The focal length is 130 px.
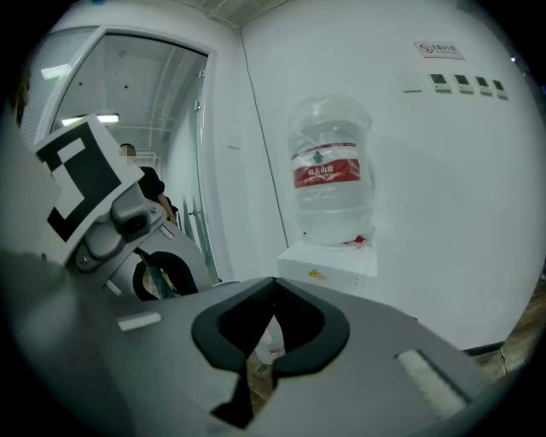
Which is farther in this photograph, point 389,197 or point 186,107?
point 186,107

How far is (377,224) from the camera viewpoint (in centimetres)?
43.4

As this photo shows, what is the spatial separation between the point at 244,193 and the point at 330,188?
661 millimetres

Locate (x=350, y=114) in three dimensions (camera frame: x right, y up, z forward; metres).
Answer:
(0.191, 0.258, 0.253)

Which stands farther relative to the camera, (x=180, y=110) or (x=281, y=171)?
(x=180, y=110)

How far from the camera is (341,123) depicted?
0.27 m

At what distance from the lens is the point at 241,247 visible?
83.7cm

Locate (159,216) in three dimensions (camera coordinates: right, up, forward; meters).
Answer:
(-0.098, -0.001, 0.086)

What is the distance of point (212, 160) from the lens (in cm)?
69.7

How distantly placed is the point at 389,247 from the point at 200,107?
1.29 m

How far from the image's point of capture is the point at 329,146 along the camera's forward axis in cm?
28.7

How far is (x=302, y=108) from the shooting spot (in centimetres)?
28.2

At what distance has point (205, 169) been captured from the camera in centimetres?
67.0

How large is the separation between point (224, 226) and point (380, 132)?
0.91 m

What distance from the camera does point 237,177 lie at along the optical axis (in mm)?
822

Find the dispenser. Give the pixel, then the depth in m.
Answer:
(328,261), 0.327 m

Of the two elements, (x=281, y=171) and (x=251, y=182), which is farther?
(x=251, y=182)

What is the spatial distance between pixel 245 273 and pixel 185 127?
237.4 centimetres
